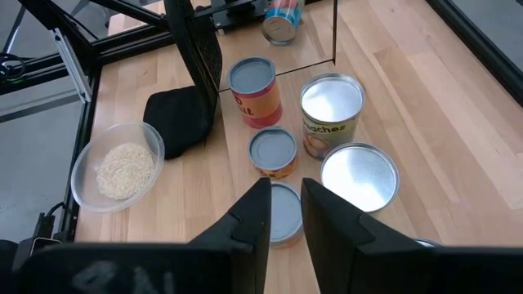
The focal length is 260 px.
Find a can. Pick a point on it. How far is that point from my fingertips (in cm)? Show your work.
Where the fingertips would meet: pixel (285, 191), depth ≈ 10.9 cm
Can: pixel (333, 92), depth ≈ 29.3 cm
Ahead = object depth - fingertip depth = 29.3 - 10.9 = 18.4 cm
Right of the fingertips ≈ 7.0 cm
Down from the fingertips ≈ -7.8 cm
Total distance = √(ahead² + right² + down²) = √(18.4² + 7.0² + (-7.8)²) = 21.2 cm
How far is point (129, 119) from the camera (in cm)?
52.6
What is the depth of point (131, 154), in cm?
46.2
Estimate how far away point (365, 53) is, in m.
0.493
